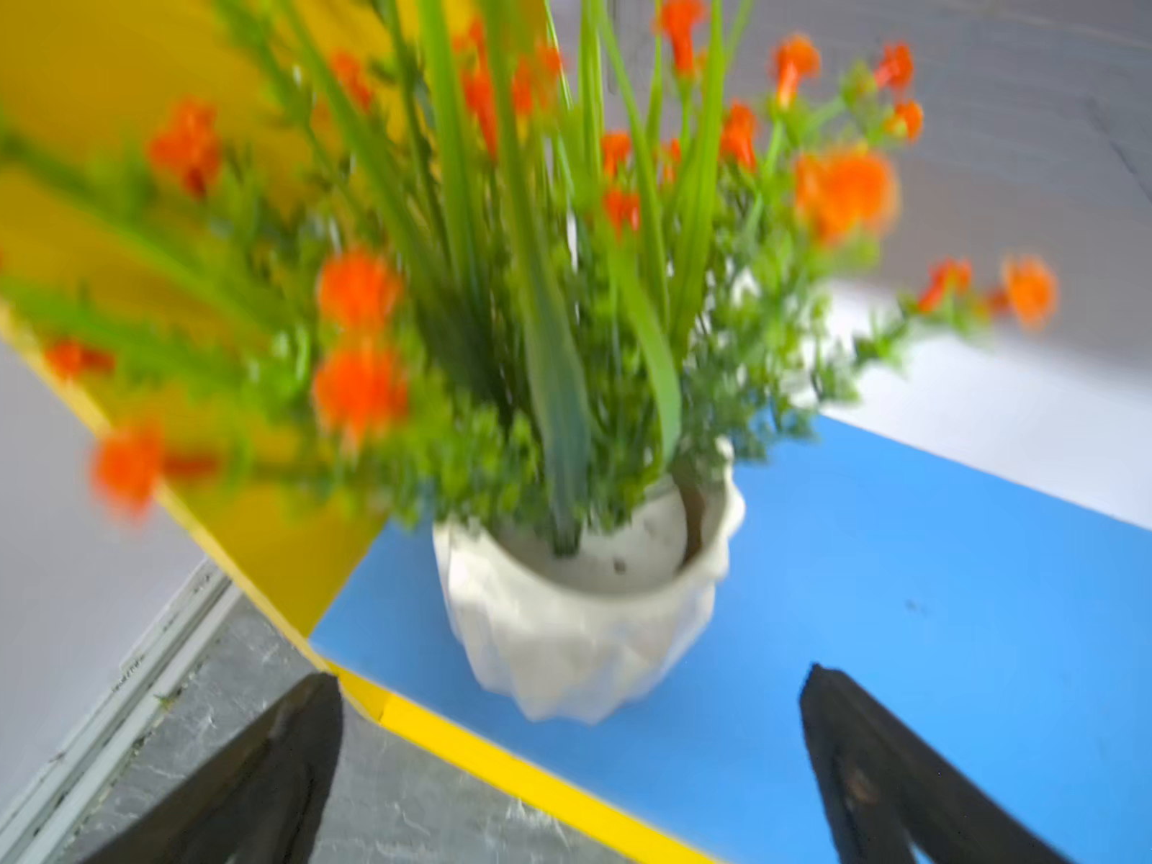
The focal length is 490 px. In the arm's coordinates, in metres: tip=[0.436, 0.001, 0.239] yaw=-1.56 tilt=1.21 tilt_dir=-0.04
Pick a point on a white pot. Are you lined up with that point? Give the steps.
White pot: pixel (583, 635)
Where the gripper would land if it went straight down: (529, 778)
Error right in the image ≈ 0.007 m
Error up in the image ≈ 0.017 m
Image right, in the arm's axes = (cos(yaw), sin(yaw)) = (cos(-1.56), sin(-1.56)) = (0.011, -1.000)
Image up, in the arm's axes = (-sin(yaw), cos(yaw)) = (1.000, 0.011)
Move = error right × image right + error up × image up = 0.007 × (0.011, -1.000) + 0.017 × (1.000, 0.011) = (0.017, -0.007) m
New position = tip + move = (0.436, 0.001) + (0.017, -0.007) = (0.453, -0.006) m
Length of the move = √(0.017² + (-0.007)²) = 0.018 m
Lined up (within 0.02 m)? 0.018 < 0.02, so yes
